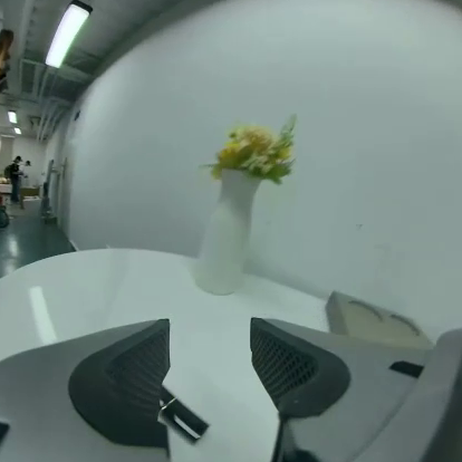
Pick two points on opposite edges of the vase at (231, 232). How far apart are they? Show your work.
Actual size ≈ 8.0 cm
Opposite edges: (207, 228), (249, 236)
Apparent size = sqrt((249 - 207)^2 + (236 - 228)^2) = 43 px
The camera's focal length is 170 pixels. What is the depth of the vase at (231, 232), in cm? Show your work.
Depth = focal length * actual size / apparent size = 170 * 8.0 / 43 = 31.6 cm
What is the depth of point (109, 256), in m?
0.364
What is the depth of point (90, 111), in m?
1.367
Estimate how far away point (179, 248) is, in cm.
69.8
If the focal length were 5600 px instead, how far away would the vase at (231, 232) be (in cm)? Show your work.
Depth = focal length * actual size / apparent size = 5600 * 8.0 / 43 = 1041.9 cm
